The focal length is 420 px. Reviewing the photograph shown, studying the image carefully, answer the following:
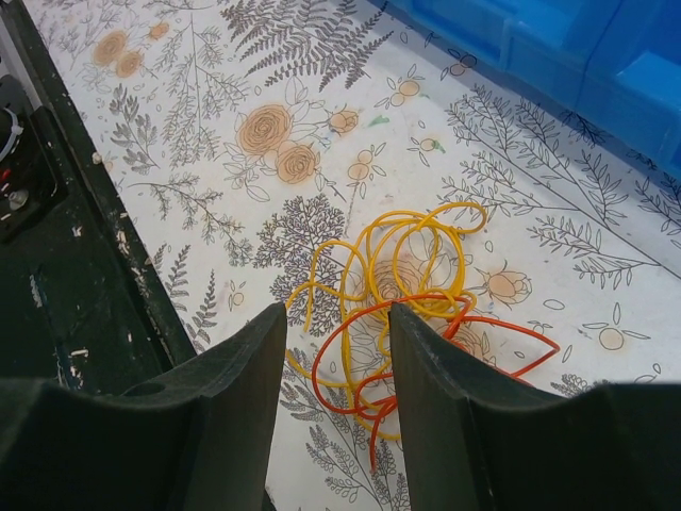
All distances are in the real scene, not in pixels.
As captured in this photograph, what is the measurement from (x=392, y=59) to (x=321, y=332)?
0.578ft

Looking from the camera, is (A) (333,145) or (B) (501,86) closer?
(B) (501,86)

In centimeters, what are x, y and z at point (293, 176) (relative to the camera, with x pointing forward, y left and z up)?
(25.9, 3.0, 5.2)

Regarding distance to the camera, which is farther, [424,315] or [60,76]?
[60,76]

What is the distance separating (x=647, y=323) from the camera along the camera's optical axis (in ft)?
0.566

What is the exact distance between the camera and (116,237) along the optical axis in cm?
30.5

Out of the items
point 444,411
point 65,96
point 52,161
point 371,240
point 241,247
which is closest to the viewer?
point 444,411

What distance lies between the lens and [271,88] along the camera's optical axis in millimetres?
291

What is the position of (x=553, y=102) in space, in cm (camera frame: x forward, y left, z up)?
(21.8, -11.2, 8.3)

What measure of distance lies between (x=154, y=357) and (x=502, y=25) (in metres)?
0.261

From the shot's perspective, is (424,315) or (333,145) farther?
(333,145)

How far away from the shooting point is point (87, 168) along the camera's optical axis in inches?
13.46

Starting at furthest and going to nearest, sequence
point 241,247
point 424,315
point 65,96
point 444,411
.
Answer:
point 65,96, point 241,247, point 424,315, point 444,411

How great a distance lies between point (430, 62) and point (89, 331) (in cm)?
28.1

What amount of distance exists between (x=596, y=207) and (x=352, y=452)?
6.39 inches

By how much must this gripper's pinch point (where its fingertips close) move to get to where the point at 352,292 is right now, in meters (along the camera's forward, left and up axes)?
(0.072, -0.008, 0.002)

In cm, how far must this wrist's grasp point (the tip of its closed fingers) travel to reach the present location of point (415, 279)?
7.5

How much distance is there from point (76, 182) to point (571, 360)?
371 millimetres

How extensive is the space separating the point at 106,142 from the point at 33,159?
7.9 cm

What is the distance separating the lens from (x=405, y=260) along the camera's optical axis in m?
0.217

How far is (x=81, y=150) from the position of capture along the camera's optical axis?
1.156ft

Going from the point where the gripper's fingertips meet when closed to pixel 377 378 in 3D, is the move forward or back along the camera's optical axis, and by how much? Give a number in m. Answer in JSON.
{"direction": "forward", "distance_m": 0.042}

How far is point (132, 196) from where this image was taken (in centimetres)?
30.3

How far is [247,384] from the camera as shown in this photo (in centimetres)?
8.9

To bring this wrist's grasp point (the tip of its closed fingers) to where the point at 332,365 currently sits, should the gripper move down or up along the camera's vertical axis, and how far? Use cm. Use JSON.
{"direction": "down", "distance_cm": 3.4}

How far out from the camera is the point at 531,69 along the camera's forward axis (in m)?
0.189

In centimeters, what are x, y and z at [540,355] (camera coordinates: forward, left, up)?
(18.2, -8.7, -4.2)
